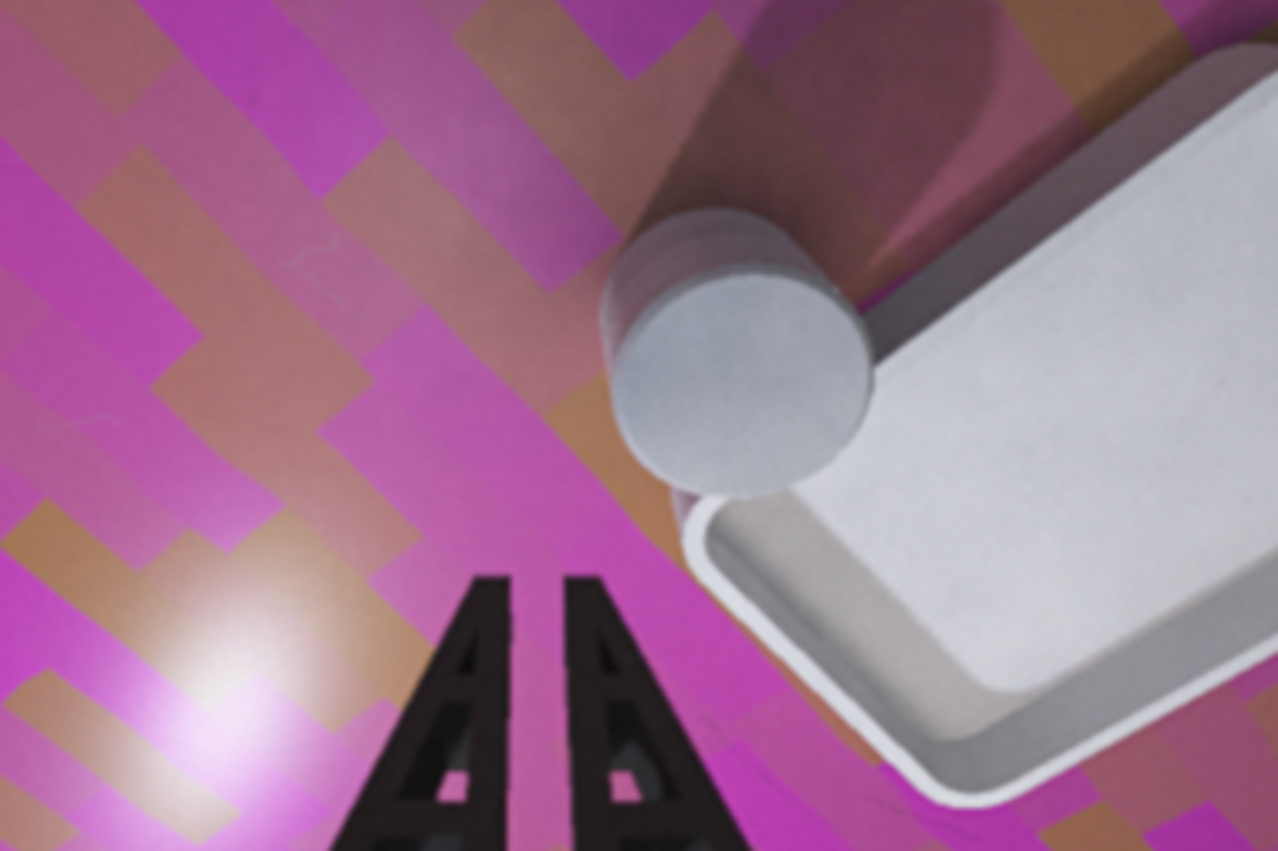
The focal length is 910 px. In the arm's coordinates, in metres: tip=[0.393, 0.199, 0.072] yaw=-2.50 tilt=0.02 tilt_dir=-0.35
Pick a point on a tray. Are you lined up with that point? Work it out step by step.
Tray: pixel (1130, 432)
Going straight down, the gripper lands at: (539, 383)
Error right in the picture ≈ 0.106 m
Error up in the picture ≈ -0.008 m
Picture right, in the arm's axes = (cos(yaw), sin(yaw)) = (cos(-2.50), sin(-2.50)) = (-0.801, -0.598)
Picture up, in the arm's axes = (-sin(yaw), cos(yaw)) = (0.598, -0.801)
Move = error right * picture right + error up * picture up = 0.106 * (-0.801, -0.598) + (-0.008) * (0.598, -0.801) = (-0.090, -0.057) m
Target = tip + move = (0.393, 0.199) + (-0.090, -0.057) = (0.303, 0.142) m
Length of the move = sqrt((-0.090)^2 + (-0.057)^2) = 0.107 m
Lined up (within 0.02 m)? 0.107 >= 0.02, so no
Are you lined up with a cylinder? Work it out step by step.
Cylinder: pixel (730, 357)
Going straight down, the gripper lands at: (539, 383)
Error right in the picture ≈ 0.027 m
Error up in the picture ≈ 0.020 m
Picture right, in the arm's axes = (cos(yaw), sin(yaw)) = (cos(-2.50), sin(-2.50)) = (-0.801, -0.598)
Picture up, in the arm's axes = (-sin(yaw), cos(yaw)) = (0.598, -0.801)
Move = error right * picture right + error up * picture up = 0.027 * (-0.801, -0.598) + 0.020 * (0.598, -0.801) = (-0.010, -0.032) m
Target = tip + move = (0.393, 0.199) + (-0.010, -0.032) = (0.383, 0.167) m
Length of the move = sqrt((-0.010)^2 + (-0.032)^2) = 0.034 m
Lined up (within 0.02 m)? 0.034 >= 0.02, so no
